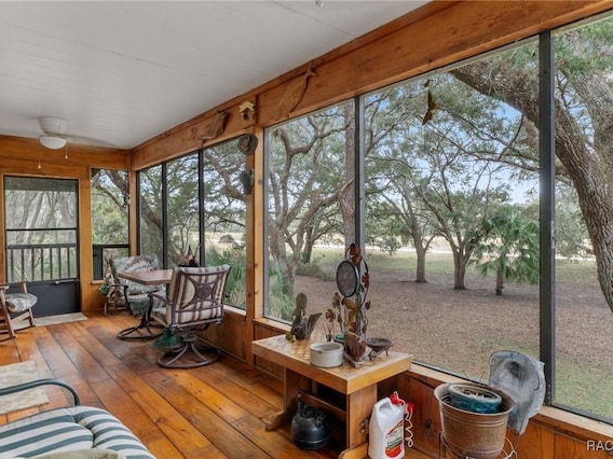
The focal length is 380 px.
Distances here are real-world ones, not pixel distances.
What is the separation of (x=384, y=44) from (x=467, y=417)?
211cm

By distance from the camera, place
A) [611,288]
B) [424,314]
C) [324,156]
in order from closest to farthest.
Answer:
[611,288]
[424,314]
[324,156]

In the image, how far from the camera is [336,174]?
12.9 feet

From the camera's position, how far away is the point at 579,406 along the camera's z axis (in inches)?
67.8

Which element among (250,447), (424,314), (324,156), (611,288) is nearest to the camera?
(611,288)

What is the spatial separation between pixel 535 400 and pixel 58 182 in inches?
254

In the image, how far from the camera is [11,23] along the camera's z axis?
7.66 feet

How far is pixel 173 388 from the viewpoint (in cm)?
306

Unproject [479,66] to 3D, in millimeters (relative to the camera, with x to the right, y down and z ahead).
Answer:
(1147, -1081, 2445)

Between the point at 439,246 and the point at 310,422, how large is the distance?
1.47 m

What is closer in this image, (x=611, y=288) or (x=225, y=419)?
(x=611, y=288)

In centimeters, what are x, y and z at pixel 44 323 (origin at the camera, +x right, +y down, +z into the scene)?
(-349, 126, 518)

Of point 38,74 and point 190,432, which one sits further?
point 38,74

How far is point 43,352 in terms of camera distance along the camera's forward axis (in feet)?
13.2

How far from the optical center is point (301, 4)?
208 centimetres

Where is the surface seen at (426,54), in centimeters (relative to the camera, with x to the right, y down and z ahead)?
(69, -100, 212)

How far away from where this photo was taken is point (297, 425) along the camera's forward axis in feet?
7.32

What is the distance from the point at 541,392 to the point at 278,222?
3.12m

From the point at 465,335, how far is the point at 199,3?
8.67ft

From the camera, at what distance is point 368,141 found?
3221 millimetres

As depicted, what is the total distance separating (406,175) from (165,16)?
1.98 meters

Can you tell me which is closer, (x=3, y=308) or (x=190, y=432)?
(x=190, y=432)

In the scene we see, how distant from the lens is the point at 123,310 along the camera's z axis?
588 centimetres
